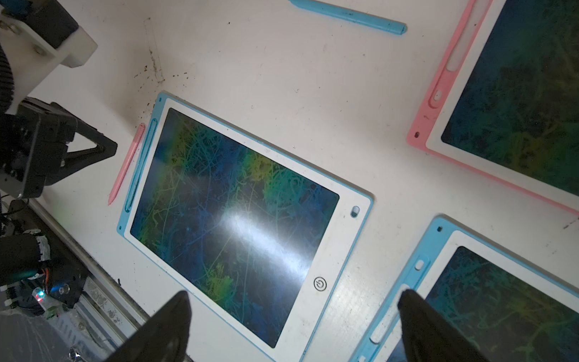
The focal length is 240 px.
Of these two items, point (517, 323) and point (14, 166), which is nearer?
point (517, 323)

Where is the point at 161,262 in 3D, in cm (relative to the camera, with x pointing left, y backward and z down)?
(16.4, -30.9, 9.7)

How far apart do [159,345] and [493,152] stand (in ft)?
0.793

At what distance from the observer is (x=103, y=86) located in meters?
0.337

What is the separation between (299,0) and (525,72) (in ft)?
0.670

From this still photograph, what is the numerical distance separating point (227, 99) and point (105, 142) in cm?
15.6

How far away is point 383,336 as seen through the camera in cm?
22.1

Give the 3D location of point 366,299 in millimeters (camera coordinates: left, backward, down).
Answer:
(-71, -227, 103)

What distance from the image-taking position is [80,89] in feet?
1.164

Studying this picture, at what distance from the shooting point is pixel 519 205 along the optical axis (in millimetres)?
188

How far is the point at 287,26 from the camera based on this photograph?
0.244 meters

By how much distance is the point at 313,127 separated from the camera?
23.8cm

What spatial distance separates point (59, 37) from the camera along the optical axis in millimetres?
222

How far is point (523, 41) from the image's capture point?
180 millimetres

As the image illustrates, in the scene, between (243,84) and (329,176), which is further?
(243,84)

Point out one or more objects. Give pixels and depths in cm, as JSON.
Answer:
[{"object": "pink tablet", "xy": [436, 138], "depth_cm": 20.2}]

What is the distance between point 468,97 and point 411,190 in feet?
0.275

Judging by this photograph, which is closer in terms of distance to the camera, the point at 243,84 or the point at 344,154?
the point at 344,154
